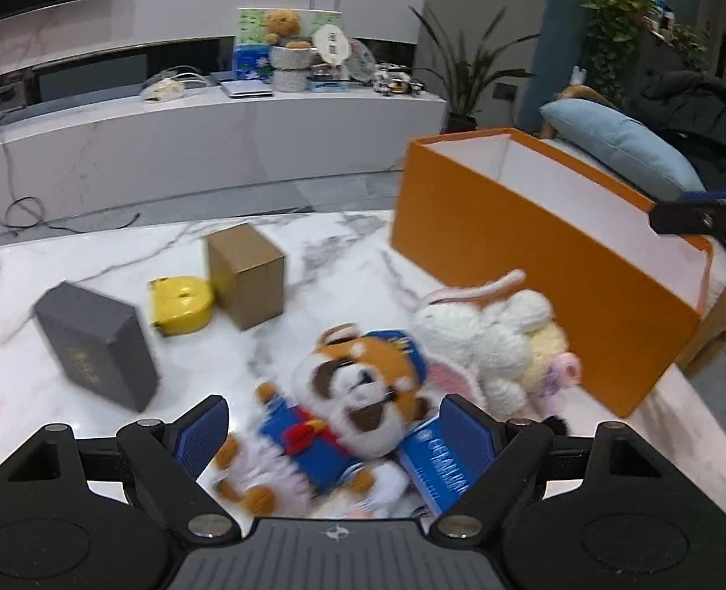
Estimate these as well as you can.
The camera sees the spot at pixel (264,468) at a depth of 0.186 meters.
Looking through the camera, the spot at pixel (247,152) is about 1.329 meters away.
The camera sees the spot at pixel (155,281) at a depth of 0.328 meters.
